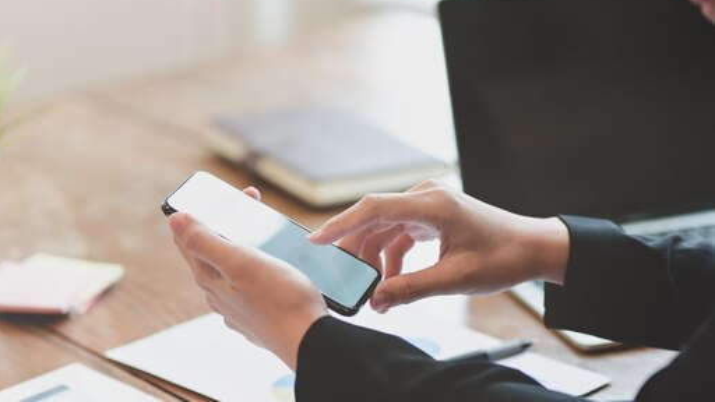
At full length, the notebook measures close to 0.21 m.
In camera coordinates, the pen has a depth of 1.23 m.
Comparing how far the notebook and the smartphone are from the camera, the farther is the notebook.
